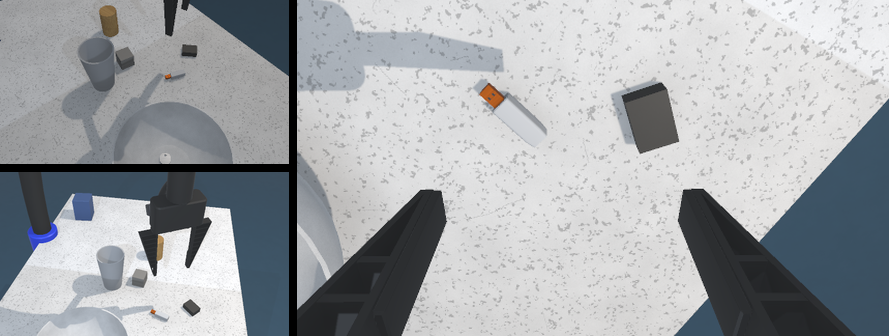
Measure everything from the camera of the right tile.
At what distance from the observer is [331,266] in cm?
20.3

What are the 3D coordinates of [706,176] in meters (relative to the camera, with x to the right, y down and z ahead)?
(0.076, 0.006, 0.276)

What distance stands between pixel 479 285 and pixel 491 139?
0.13 metres

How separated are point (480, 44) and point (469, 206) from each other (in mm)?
110

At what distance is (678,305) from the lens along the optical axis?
0.33 metres

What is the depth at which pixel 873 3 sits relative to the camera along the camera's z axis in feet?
0.76

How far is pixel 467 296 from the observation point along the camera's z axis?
1.020 feet

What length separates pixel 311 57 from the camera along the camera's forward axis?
21.4 centimetres

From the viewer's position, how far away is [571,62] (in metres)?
0.23

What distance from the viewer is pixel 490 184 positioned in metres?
0.26

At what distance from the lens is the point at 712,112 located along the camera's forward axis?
0.25m

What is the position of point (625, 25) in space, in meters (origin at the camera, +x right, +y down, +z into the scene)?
(0.018, -0.079, 0.223)

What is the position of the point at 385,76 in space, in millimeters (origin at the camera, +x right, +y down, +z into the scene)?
(-120, -53, 223)

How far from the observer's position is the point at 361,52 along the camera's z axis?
216 millimetres
